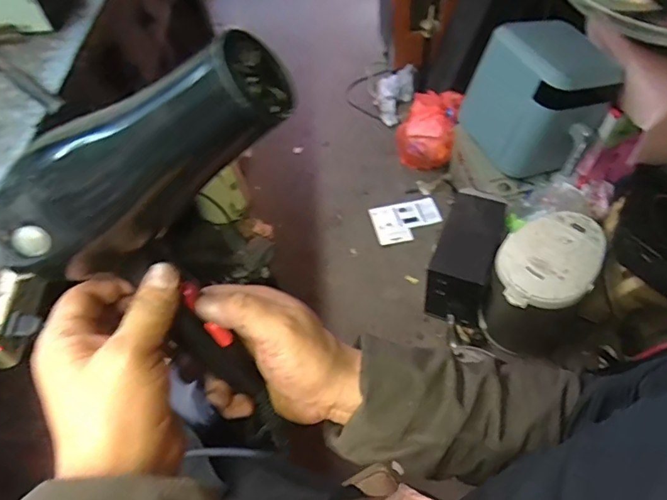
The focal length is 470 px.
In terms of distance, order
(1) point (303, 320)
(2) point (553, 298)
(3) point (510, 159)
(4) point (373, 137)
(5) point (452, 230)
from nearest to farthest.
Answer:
(1) point (303, 320)
(2) point (553, 298)
(5) point (452, 230)
(3) point (510, 159)
(4) point (373, 137)

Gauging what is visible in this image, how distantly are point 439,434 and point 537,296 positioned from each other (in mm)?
729

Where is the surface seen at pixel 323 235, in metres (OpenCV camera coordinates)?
(-0.030, -0.045, 1.499)

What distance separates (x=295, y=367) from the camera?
320 millimetres

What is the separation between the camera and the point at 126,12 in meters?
0.927

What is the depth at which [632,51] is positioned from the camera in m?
1.108

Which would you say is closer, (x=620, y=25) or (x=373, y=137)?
(x=620, y=25)

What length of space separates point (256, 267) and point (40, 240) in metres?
1.147

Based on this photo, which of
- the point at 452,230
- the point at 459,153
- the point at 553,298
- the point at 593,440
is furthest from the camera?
the point at 459,153

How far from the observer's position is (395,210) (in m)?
1.535

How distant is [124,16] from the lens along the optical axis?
35.89 inches

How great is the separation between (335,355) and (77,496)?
0.167m

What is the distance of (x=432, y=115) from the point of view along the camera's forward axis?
59.59 inches

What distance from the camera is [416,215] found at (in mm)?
1525

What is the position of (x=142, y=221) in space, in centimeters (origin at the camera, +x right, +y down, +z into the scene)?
(-11.9, -1.8, 30.3)

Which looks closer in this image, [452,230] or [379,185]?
[452,230]

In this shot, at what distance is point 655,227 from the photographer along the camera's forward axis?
3.143 ft

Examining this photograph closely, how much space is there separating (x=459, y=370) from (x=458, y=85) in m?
1.363

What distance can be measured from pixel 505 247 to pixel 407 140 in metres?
0.645

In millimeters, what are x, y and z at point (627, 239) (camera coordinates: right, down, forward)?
(611, -23, 915)

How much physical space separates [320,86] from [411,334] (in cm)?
108.4

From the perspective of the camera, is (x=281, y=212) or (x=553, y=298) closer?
(x=553, y=298)

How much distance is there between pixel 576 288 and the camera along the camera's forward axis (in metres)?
0.960
